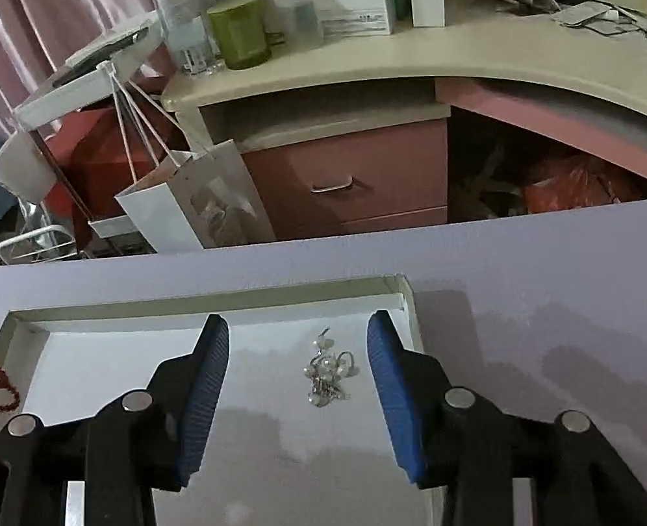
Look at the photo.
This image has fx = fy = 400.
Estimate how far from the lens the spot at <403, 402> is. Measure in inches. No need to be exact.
The spot at <403, 402> sits about 3 inches away.
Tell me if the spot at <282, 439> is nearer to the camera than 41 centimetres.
yes
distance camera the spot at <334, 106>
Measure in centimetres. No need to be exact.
The depth is 56 centimetres.
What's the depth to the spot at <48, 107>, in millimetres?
It's roughly 447 millimetres from the lens.
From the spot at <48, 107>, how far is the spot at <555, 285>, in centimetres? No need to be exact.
Approximately 63 centimetres.
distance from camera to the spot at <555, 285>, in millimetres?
Close to 208 millimetres.
